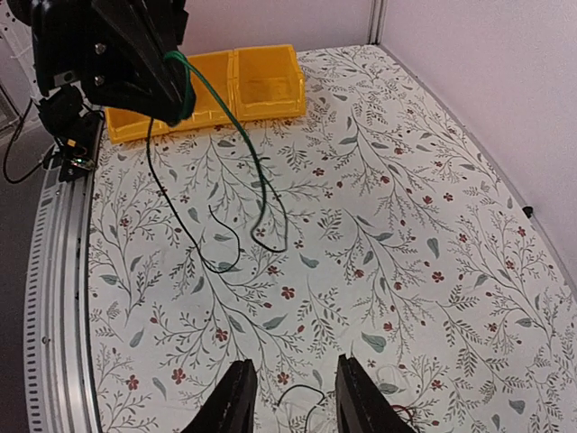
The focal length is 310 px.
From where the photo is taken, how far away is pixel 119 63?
13.9cm

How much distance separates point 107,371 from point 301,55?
0.74 m

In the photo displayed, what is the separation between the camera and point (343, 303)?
0.36 metres

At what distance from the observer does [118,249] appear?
40.2 centimetres

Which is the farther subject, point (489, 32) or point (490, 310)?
point (489, 32)

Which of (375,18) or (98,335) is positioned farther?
(375,18)

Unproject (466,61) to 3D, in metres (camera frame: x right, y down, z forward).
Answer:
(0.353, -0.306, 0.492)

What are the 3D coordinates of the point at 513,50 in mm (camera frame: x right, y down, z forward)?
(380, -278, 374)

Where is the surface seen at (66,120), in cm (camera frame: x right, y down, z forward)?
(-40.6, -17.2, 44.0)

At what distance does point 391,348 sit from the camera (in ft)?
1.07

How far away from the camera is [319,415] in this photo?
0.29 m

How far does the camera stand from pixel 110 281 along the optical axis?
374 mm

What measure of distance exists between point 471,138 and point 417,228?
11.19 inches

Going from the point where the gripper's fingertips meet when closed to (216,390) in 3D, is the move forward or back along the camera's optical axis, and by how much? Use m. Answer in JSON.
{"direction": "back", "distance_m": 0.020}

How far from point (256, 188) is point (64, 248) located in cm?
33.0

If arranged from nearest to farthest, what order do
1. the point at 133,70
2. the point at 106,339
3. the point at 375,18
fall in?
1. the point at 133,70
2. the point at 106,339
3. the point at 375,18

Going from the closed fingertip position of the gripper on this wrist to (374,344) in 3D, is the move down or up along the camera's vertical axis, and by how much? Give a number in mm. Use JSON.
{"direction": "down", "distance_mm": 99}

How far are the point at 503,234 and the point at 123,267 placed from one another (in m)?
0.57

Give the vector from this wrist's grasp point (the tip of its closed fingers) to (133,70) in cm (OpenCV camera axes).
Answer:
(-8.7, -13.1, 4.8)

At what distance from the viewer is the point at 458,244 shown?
0.40 metres

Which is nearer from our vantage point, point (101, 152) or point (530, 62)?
point (530, 62)

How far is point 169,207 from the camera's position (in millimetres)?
442

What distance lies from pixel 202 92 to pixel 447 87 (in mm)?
529

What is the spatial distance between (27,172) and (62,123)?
18.5 cm

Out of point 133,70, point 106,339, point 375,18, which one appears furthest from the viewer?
point 375,18

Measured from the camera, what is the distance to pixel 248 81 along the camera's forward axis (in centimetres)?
61.2

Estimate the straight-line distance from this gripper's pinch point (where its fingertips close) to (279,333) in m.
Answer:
0.26
